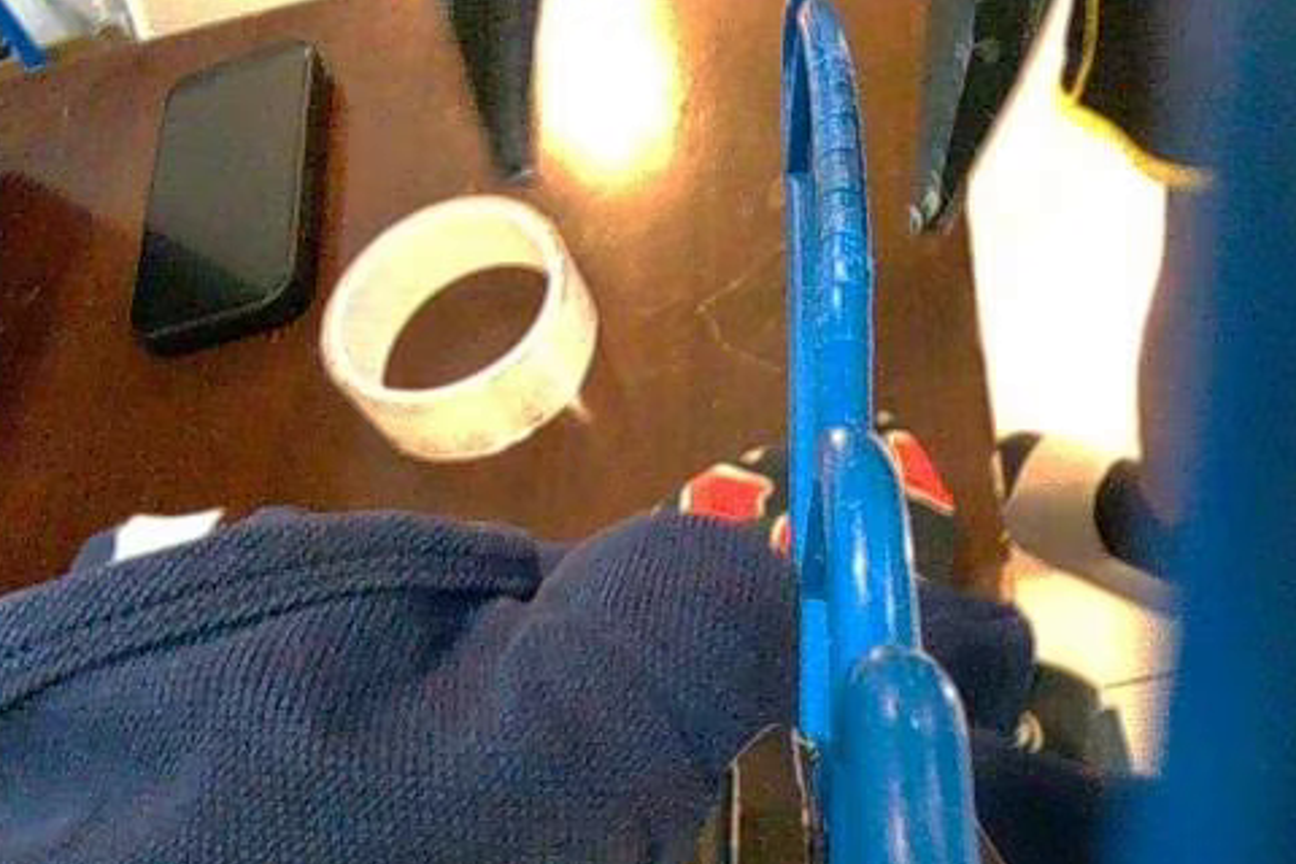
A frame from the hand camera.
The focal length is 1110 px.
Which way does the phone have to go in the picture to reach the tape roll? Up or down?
Down
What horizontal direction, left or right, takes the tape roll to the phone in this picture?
Left
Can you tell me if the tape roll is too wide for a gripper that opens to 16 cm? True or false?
False
